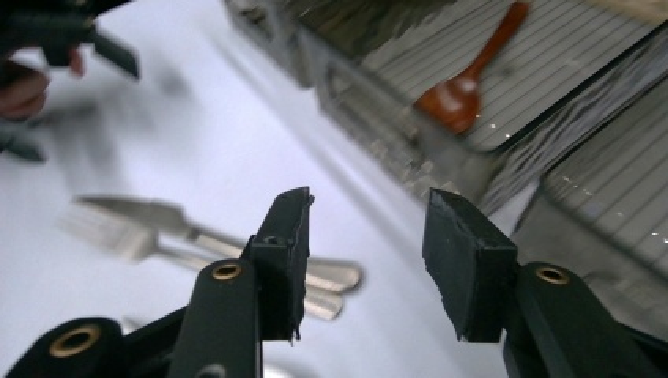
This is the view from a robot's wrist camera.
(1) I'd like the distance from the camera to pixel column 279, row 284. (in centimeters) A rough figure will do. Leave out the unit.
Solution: 7
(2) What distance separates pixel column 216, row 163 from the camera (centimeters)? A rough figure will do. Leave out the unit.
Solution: 26
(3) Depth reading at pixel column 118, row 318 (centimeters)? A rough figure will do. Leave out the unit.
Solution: 20
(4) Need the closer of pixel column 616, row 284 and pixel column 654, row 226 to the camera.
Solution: pixel column 616, row 284
